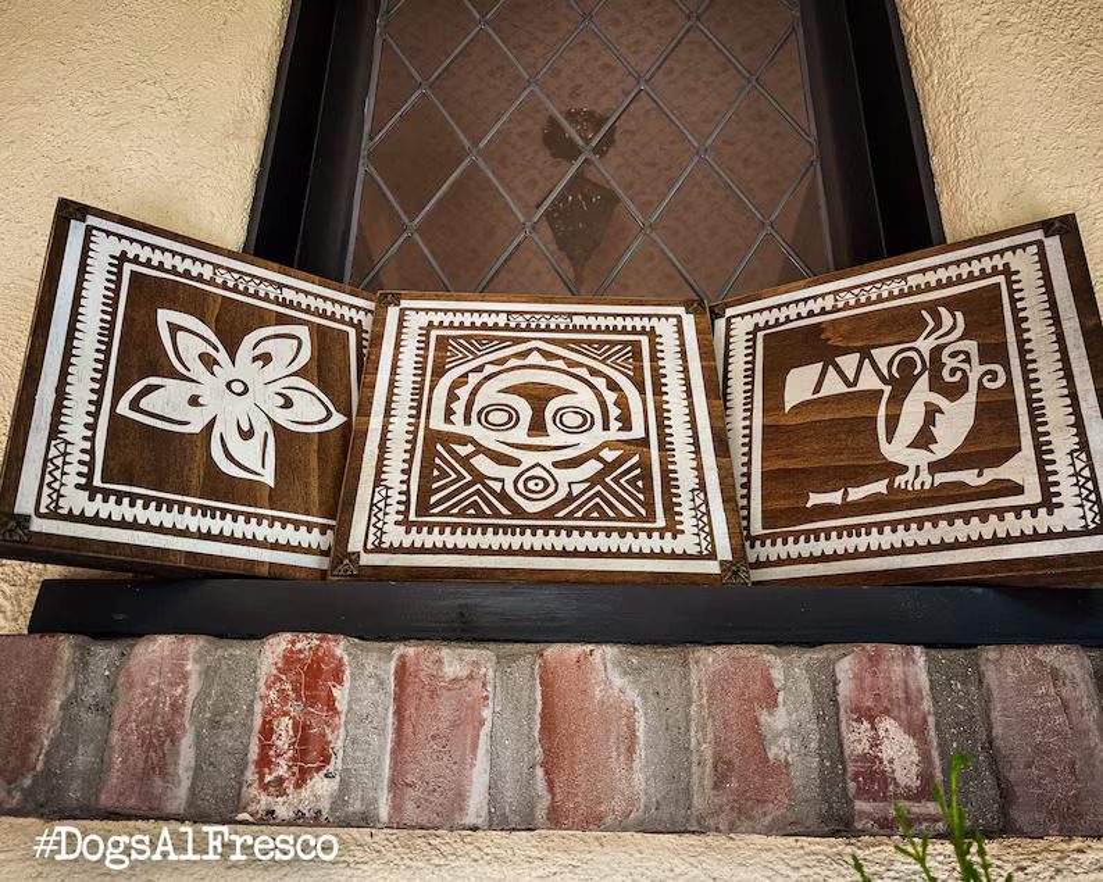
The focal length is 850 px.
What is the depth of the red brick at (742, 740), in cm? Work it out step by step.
Edges: (739, 647), (744, 832)
True span ≈ 16.5 cm
Apparent span = sqrt((744 - 739)^2 + (832 - 647)^2) = 185 px
Distance from the camera = focal length * true span / apparent span = 850 * 16.5 / 185 = 75.8 cm
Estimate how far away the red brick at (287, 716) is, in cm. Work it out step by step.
Edges: (307, 634), (286, 822)
True span ≈ 17.0 cm
Apparent span = sqrt((307 - 286)^2 + (822 - 634)^2) = 189 px
Distance from the camera = focal length * true span / apparent span = 850 * 17.0 / 189 = 76.5 cm
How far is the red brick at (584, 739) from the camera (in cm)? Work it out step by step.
Edges: (587, 646), (591, 828)
True span ≈ 16.3 cm
Apparent span = sqrt((591 - 587)^2 + (828 - 646)^2) = 182 px
Distance from the camera = focal length * true span / apparent span = 850 * 16.3 / 182 = 76.1 cm
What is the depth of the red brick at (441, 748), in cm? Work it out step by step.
Edges: (445, 646), (436, 827)
True span ≈ 16.3 cm
Apparent span = sqrt((445 - 436)^2 + (827 - 646)^2) = 181 px
Distance from the camera = focal length * true span / apparent span = 850 * 16.3 / 181 = 76.5 cm
